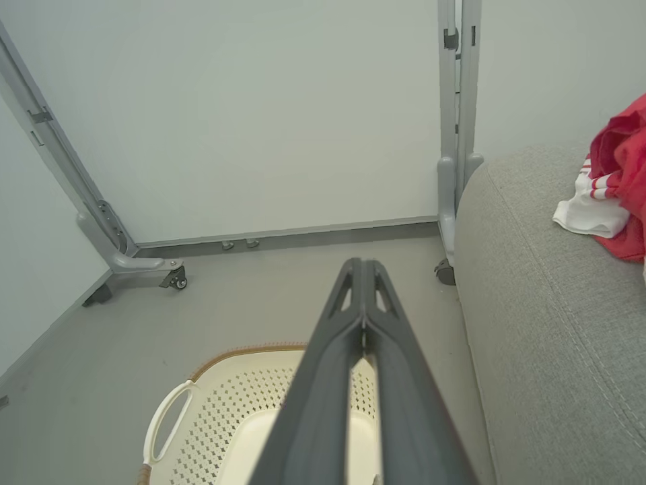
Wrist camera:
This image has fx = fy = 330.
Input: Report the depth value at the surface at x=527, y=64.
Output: approximately 63.2 cm
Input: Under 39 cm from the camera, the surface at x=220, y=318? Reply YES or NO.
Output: NO
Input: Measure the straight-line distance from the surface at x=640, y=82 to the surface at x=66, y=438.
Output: approximately 134.6 cm
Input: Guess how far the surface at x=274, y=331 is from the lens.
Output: approximately 75.5 cm
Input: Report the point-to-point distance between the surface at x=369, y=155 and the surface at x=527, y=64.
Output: approximately 38.0 cm
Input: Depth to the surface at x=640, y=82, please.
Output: approximately 60.5 cm
